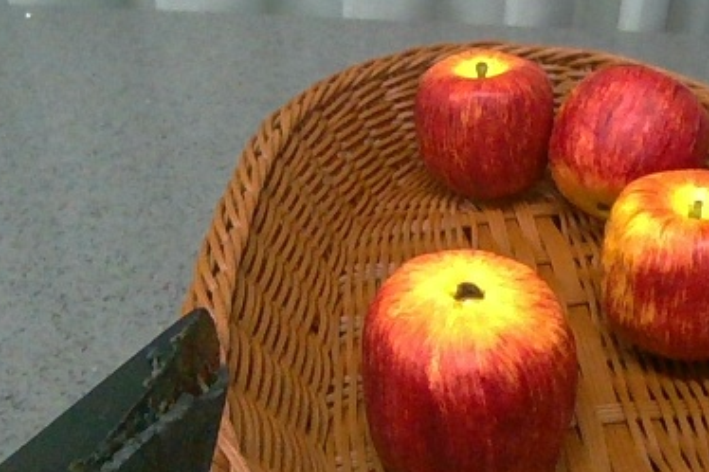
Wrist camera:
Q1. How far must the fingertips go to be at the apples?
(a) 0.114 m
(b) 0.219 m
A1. a

